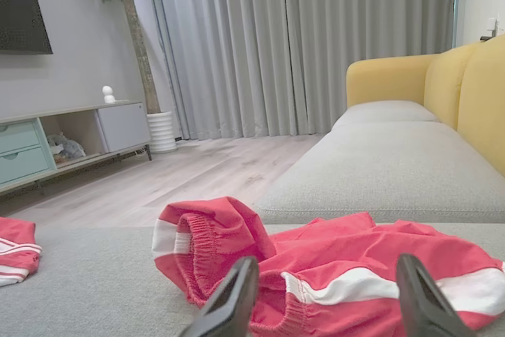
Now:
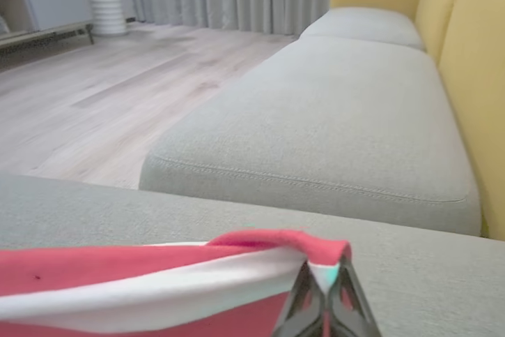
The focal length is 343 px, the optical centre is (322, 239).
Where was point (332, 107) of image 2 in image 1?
[389, 162]
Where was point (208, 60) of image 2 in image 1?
[249, 160]
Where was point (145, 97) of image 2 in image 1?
[204, 193]
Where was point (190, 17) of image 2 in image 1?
[228, 130]
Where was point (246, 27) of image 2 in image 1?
[276, 133]
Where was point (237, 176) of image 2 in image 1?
[331, 213]
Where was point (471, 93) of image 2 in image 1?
[497, 141]
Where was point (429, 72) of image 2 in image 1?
[453, 134]
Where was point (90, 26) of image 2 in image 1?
[148, 146]
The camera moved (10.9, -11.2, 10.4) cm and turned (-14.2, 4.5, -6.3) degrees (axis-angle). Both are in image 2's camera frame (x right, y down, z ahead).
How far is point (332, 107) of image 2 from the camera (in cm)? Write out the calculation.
Same point in image 1: (389, 162)
Lens distortion: small
With the camera's turn undone = (389, 162) rotated by (14.2, -4.5, 6.3) degrees = (380, 75)
Parallax in x = 380 - 332 = 48 px
Pixels from centre = 380 - 322 = 58 px
Depth = (focal length × move right - pixels from centre × move ahead) / parallax = (343 × 10.9 - 58 × 10.4) / 48 = (3738.7 - 603.2) / 48 = 3135.5 / 48 = 65.3 cm
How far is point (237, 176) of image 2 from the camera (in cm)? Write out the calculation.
Same point in image 1: (331, 213)
Lens distortion: small
With the camera's turn undone = (331, 213) rotated by (14.2, -4.5, 6.3) degrees = (312, 124)
Parallax in x = 312 - 237 = 75 px
Pixels from centre = 312 - 322 = -10 px
Depth = (focal length × move right - pixels from centre × move ahead) / parallax = (343 × 10.9 - (-10) × 10.4) / 75 = (3738.7 - (-104)) / 75 = 3842.7 / 75 = 51.2 cm
